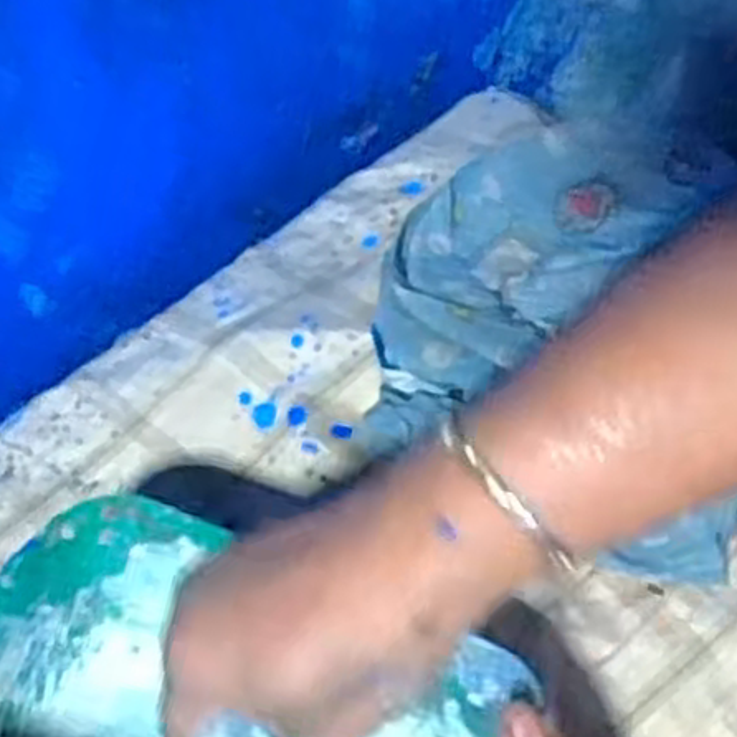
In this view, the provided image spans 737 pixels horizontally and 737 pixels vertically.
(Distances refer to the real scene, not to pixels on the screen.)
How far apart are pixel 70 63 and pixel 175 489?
0.717 feet

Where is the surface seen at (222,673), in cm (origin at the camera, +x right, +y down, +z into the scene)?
(-4.2, 8.7, 33.9)

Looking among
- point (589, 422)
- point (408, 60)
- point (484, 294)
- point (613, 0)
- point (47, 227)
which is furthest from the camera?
point (613, 0)

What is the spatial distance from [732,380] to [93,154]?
1.377ft

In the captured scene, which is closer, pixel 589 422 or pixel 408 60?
pixel 589 422

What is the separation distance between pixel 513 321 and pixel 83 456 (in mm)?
209

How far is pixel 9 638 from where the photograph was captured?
442 millimetres

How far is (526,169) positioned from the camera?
600 millimetres

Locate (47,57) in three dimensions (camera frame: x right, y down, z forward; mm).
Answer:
(-153, -148, 582)

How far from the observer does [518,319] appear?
1.753 ft

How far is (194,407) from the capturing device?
1.848ft

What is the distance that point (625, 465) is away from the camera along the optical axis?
0.31 m

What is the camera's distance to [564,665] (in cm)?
47.2

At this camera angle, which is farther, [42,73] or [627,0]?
[627,0]

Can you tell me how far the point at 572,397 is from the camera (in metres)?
0.32

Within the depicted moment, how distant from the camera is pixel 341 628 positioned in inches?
12.80

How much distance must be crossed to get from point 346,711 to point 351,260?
0.33 m

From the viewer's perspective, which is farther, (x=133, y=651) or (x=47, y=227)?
(x=47, y=227)

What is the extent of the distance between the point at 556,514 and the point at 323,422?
24.5 cm

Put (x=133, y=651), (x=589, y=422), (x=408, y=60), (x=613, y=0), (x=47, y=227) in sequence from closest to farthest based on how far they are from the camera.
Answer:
(x=589, y=422)
(x=133, y=651)
(x=47, y=227)
(x=408, y=60)
(x=613, y=0)

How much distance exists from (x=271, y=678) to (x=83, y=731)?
0.549 ft

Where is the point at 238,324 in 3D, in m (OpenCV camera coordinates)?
(-0.063, -0.021, 0.583)

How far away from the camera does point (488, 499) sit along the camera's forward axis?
0.32 metres
